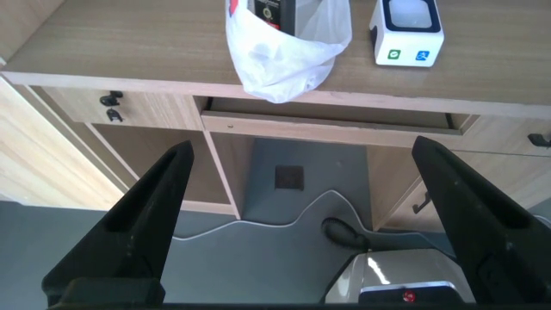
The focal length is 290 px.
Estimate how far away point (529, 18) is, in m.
0.561
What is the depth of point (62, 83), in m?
0.495
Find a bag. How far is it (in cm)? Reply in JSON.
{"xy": [284, 63], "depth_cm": 39.4}
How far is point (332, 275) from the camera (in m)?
0.973
